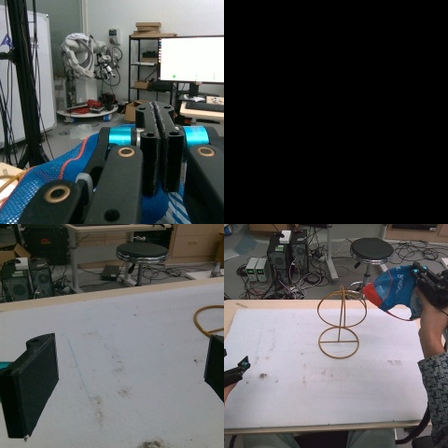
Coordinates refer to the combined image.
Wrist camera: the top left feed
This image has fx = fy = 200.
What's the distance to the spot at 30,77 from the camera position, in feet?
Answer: ~4.7 ft
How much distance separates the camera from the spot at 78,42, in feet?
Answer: ~9.9 ft
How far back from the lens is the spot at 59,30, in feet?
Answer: ~10.6 ft
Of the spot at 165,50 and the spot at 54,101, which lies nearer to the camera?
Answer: the spot at 165,50
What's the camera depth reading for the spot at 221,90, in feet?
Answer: ~8.6 ft
